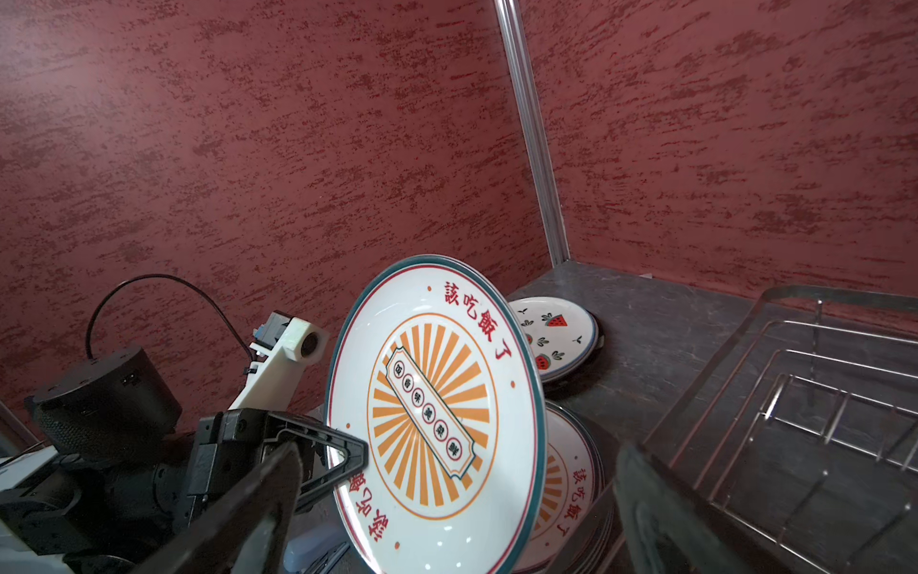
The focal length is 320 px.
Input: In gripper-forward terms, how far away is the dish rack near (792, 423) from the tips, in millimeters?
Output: 152 millimeters
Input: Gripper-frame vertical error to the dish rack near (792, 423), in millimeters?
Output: down: 168 millimeters
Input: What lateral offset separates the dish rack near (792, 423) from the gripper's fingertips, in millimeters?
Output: right: 328 millimeters
